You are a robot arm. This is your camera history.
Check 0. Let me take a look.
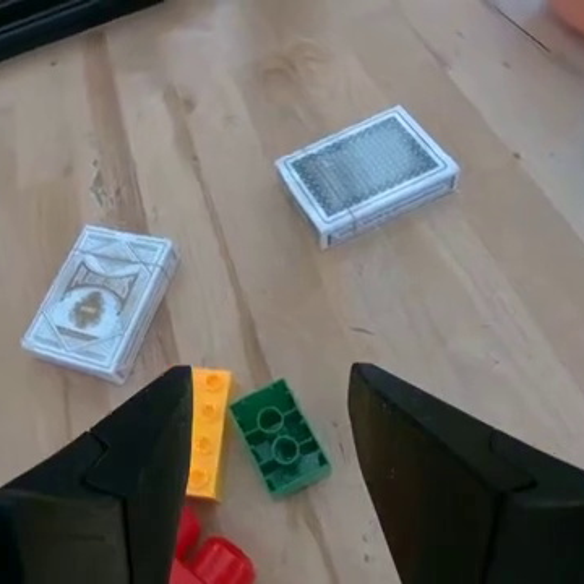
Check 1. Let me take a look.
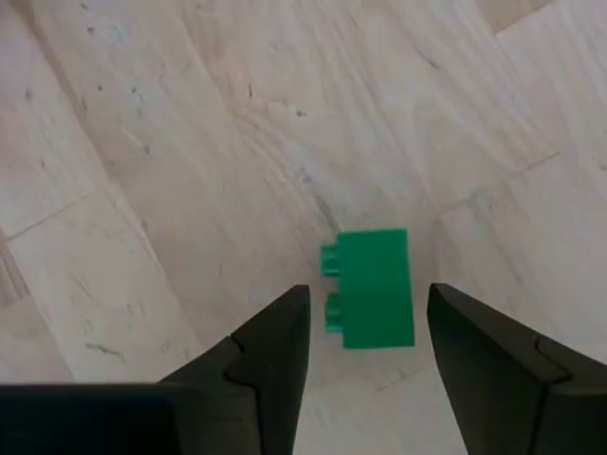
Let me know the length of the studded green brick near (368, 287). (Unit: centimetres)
3.5 cm
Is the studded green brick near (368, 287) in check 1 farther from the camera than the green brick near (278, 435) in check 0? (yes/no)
No
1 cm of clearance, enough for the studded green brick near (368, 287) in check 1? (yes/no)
No
